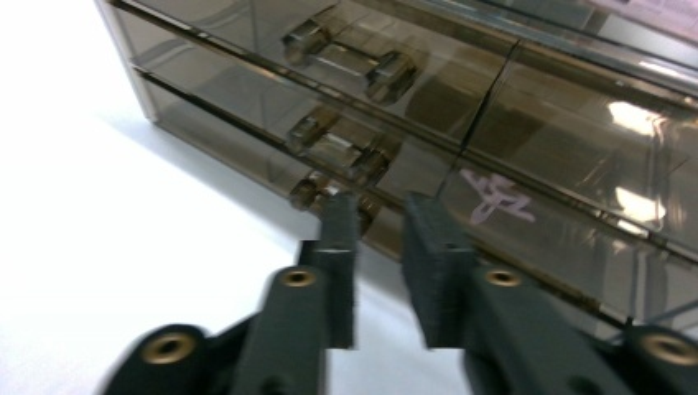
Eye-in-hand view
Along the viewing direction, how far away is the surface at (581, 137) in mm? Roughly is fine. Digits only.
83
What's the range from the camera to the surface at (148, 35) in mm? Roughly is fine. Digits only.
142
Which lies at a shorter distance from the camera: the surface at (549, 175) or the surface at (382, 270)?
surface at (549, 175)
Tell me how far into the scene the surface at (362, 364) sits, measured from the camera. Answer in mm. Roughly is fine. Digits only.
130
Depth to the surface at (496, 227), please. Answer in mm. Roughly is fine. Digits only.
114
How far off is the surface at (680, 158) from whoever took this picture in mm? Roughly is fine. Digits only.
76
